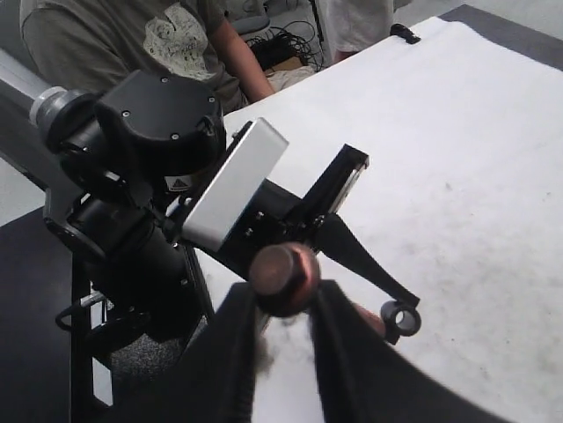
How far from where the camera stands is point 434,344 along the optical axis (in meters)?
0.414

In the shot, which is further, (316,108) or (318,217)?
(316,108)

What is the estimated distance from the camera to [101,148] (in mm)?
320

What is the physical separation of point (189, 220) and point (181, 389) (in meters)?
0.151

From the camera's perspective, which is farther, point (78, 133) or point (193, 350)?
point (78, 133)

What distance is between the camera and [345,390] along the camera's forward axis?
7.4 cm

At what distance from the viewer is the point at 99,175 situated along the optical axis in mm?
323

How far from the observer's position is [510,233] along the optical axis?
47.3 cm

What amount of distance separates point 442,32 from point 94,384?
2.558 ft

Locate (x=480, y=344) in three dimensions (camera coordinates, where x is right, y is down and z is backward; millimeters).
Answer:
(181, 140, -402)

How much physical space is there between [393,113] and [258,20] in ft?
2.446

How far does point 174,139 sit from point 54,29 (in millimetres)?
660

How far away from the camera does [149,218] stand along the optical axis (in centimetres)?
50.0

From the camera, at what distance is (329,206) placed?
0.946 ft

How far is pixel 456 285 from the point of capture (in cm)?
44.9

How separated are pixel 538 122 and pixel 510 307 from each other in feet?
0.932

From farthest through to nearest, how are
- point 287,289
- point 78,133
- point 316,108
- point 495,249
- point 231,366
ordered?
point 316,108, point 495,249, point 78,133, point 287,289, point 231,366

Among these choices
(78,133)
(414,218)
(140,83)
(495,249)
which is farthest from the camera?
(414,218)

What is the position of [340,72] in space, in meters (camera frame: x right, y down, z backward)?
(0.105, -0.221, -0.801)

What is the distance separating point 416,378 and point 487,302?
40.4 centimetres

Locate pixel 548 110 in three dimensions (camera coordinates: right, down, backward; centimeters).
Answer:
(35.5, -11.0, -58.6)

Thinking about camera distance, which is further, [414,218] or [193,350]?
[414,218]

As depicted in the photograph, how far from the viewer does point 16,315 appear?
0.606 metres
